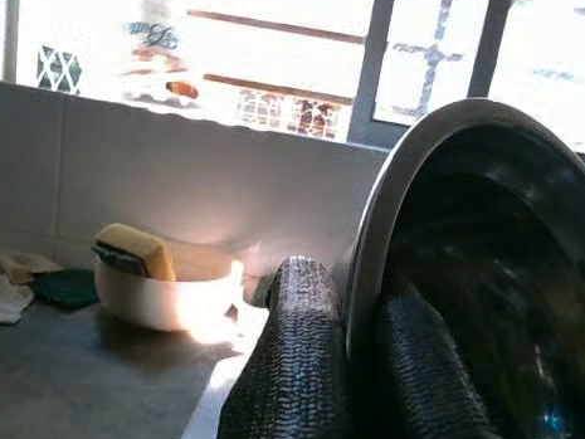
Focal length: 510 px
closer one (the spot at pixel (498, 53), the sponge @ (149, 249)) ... sponge @ (149, 249)
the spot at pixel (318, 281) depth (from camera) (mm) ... 84
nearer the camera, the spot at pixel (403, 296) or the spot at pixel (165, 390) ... spot at pixel (403, 296)
